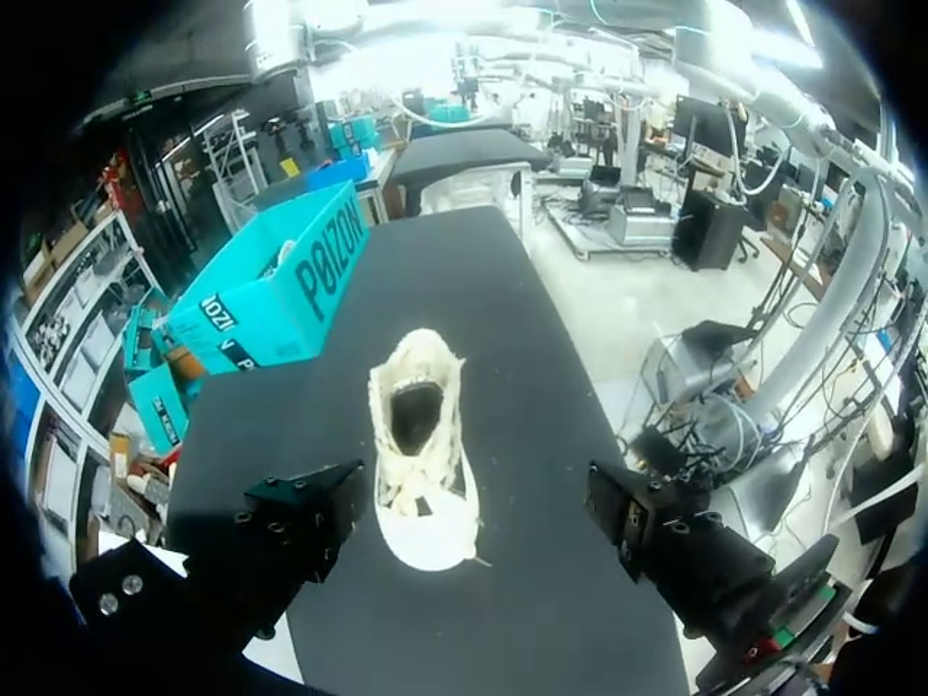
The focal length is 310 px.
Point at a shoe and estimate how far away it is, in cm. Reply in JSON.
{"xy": [427, 503], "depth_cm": 22.8}
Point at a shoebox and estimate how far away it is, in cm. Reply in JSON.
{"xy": [258, 308], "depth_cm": 34.5}
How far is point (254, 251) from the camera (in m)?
0.576
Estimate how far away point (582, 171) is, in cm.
244.7
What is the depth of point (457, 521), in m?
0.230
